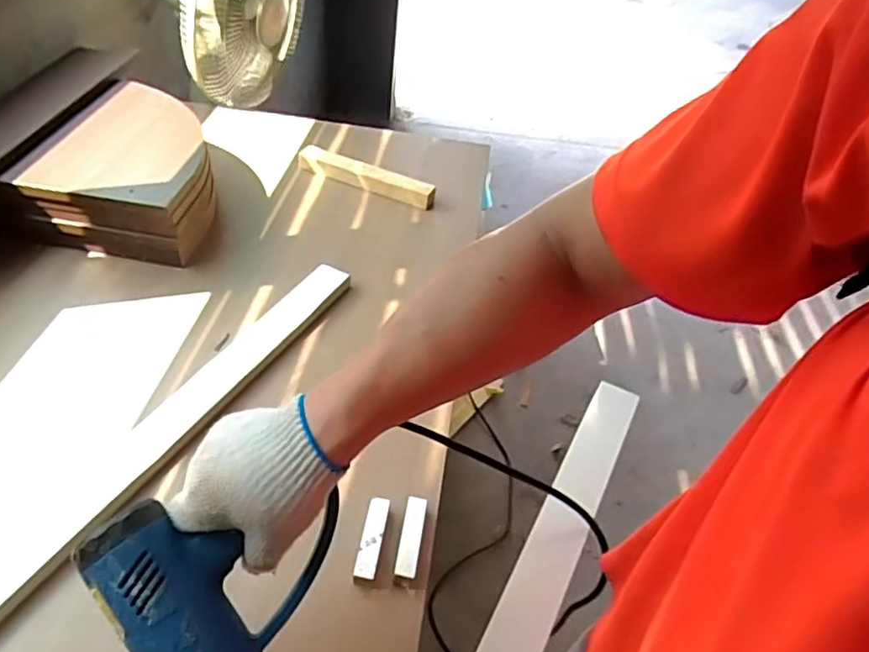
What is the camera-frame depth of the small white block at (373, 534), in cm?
61.4
